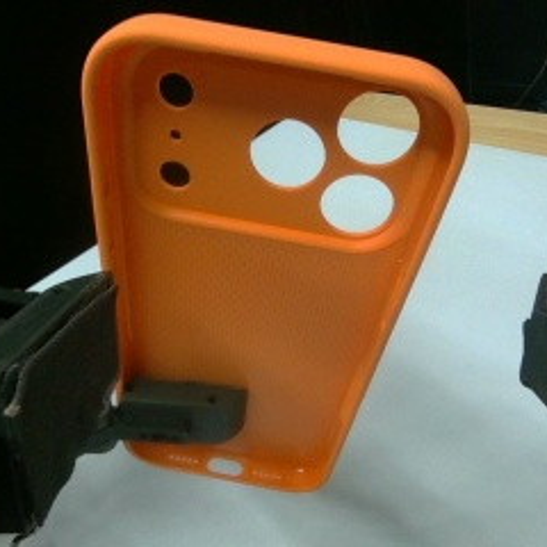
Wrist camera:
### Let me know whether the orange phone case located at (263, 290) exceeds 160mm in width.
No

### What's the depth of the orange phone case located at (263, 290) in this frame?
13.4cm

